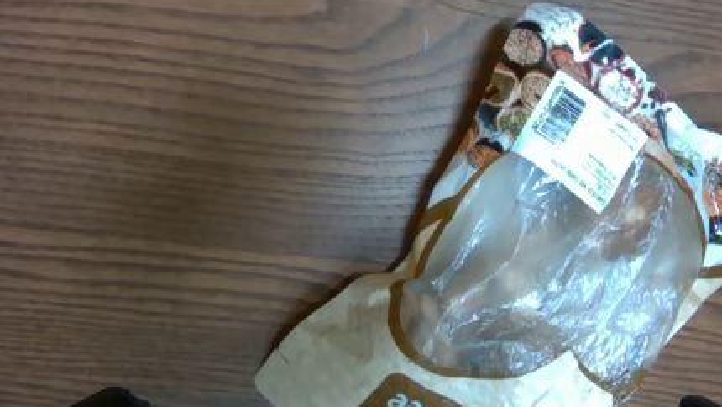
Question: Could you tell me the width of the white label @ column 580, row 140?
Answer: approximately 43 millimetres

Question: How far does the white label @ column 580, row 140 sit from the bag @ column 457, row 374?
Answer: approximately 106 millimetres

